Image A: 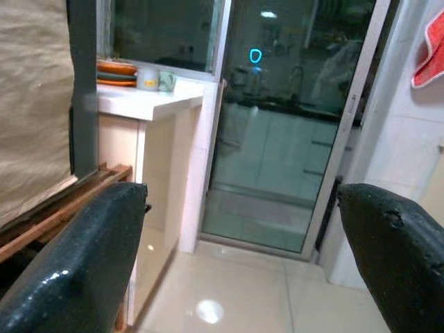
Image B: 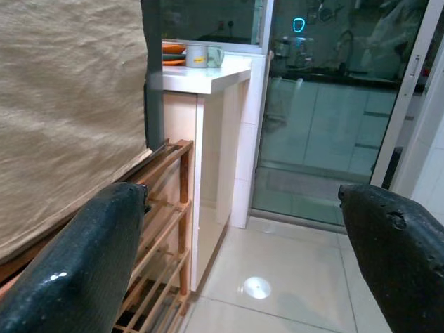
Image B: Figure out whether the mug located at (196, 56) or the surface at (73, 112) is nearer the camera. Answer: Between the surface at (73, 112) and the mug located at (196, 56), the one more in the foreground is the surface at (73, 112).
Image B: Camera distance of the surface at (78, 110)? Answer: By my estimate, the surface at (78, 110) is 36.1 centimetres from the camera.
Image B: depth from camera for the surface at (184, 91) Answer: The picture puts the surface at (184, 91) at a depth of 70.4 centimetres.
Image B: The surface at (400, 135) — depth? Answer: The depth of the surface at (400, 135) is 111.6 centimetres.
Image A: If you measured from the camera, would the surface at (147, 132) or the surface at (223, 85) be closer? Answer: Comparing the surface at (147, 132) with the surface at (223, 85), the nearer to the camera is the surface at (147, 132).
